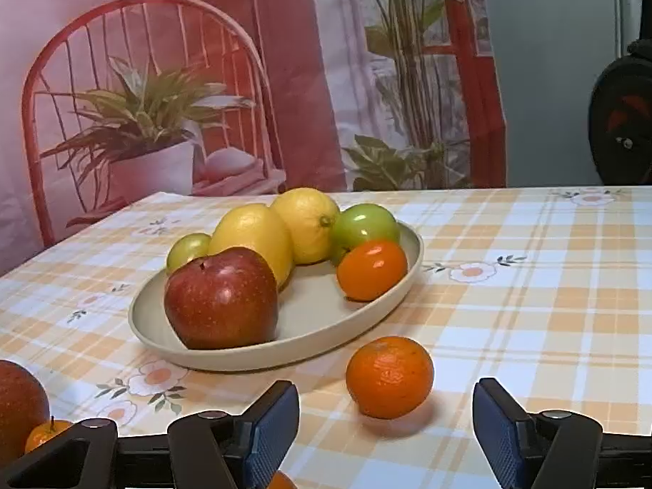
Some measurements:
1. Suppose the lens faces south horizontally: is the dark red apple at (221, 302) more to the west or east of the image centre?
east
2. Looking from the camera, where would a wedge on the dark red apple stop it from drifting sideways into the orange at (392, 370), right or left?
right
